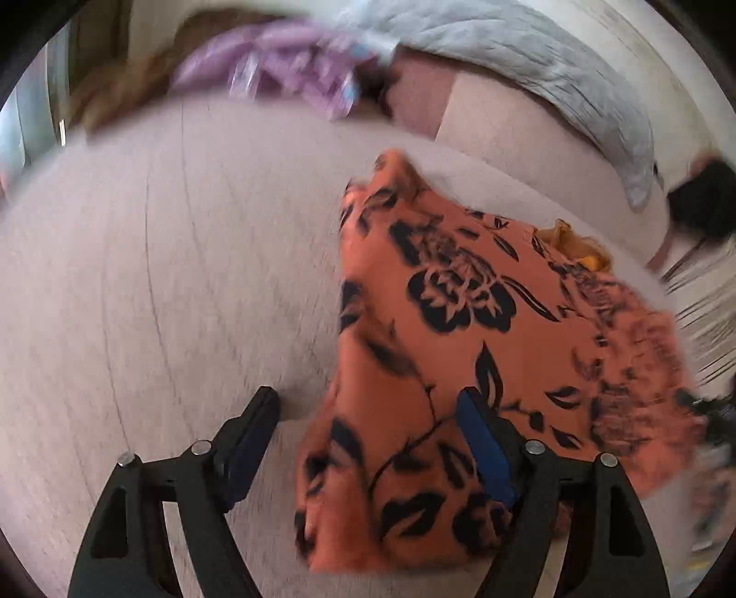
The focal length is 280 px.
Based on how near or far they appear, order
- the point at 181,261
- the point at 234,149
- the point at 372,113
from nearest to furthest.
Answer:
1. the point at 181,261
2. the point at 234,149
3. the point at 372,113

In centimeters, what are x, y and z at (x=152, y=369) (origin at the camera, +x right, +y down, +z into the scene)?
(-9.6, 2.5, 9.7)

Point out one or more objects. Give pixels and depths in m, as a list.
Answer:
- orange garment (442,323): 0.136 m

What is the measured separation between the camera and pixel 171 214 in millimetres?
147

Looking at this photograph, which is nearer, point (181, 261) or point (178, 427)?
point (178, 427)

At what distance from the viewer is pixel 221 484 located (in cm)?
6.0

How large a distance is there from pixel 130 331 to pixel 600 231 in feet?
2.248

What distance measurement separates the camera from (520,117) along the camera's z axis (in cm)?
31.3

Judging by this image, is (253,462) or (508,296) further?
(508,296)

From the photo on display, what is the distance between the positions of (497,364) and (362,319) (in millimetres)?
72

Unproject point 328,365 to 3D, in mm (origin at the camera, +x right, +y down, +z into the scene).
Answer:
(-17, 24, 126)

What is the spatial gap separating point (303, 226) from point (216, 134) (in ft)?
0.570

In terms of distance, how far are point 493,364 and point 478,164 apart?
1.146 ft

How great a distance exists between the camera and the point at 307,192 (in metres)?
0.191

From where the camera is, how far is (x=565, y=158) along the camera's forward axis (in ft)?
1.096

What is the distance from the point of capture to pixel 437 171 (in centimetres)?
28.9

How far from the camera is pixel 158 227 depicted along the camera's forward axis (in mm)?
139

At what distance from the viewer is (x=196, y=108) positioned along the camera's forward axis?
0.240 meters
